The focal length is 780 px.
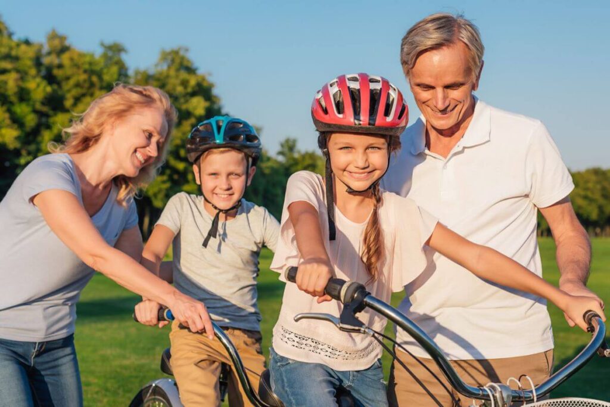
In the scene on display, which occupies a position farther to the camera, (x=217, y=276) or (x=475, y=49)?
(x=217, y=276)

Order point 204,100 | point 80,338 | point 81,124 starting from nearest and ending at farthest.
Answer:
point 81,124 → point 80,338 → point 204,100

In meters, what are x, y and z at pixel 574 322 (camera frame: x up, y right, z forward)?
(-0.46, 1.04, 3.03)

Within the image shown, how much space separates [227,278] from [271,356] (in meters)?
1.50

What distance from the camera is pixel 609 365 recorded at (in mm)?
11273

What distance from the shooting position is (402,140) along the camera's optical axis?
13.5ft

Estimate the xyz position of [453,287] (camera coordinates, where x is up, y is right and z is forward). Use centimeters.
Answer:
(-41, 73, 384)

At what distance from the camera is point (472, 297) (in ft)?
12.6

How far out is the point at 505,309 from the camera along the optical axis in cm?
383

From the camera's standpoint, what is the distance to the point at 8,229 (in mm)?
4020

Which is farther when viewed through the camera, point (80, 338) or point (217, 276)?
point (80, 338)

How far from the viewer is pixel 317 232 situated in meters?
3.19

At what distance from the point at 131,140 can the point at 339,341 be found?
1716 mm

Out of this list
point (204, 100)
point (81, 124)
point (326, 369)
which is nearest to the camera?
point (326, 369)

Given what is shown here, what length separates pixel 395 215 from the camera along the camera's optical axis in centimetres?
362

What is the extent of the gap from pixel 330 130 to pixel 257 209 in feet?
6.36

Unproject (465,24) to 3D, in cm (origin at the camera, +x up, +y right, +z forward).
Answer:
(86, 77, 376)

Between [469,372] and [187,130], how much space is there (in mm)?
46477

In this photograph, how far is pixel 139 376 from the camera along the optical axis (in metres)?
10.5

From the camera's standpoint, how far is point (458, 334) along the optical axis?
3.84 meters

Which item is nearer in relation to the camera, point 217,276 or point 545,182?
point 545,182

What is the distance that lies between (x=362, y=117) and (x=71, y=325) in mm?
2045

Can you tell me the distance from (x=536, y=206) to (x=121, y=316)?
14535 millimetres
